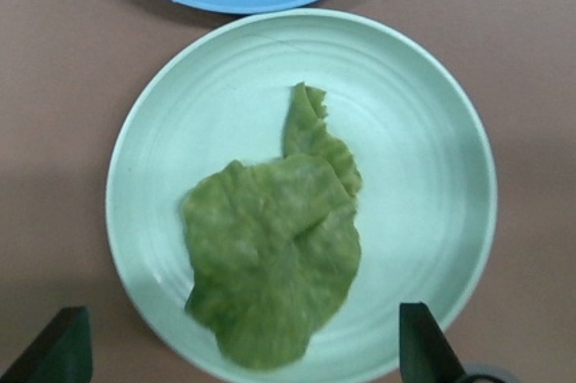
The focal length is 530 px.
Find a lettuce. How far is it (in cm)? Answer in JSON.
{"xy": [275, 248], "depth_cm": 26.8}
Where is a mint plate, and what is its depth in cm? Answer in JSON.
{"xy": [428, 146], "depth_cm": 27.8}
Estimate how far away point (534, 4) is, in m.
0.29
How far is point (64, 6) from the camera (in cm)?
27.4
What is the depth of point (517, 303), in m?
0.31
